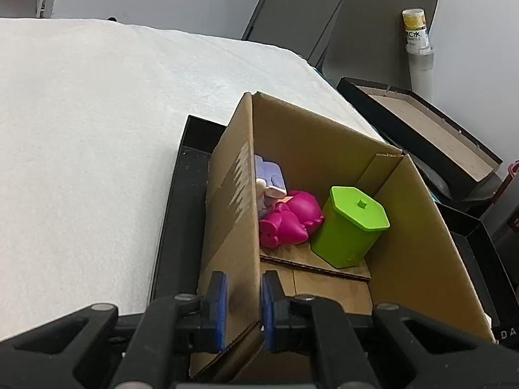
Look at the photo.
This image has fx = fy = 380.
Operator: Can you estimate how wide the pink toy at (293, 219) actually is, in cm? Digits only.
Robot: 3.6
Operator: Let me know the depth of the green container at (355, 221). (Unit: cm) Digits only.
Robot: 28.3
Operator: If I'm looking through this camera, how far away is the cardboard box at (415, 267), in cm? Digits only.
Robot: 26.5
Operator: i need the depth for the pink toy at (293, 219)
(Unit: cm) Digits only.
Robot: 28.7
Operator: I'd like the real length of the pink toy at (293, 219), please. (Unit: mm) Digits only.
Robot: 55
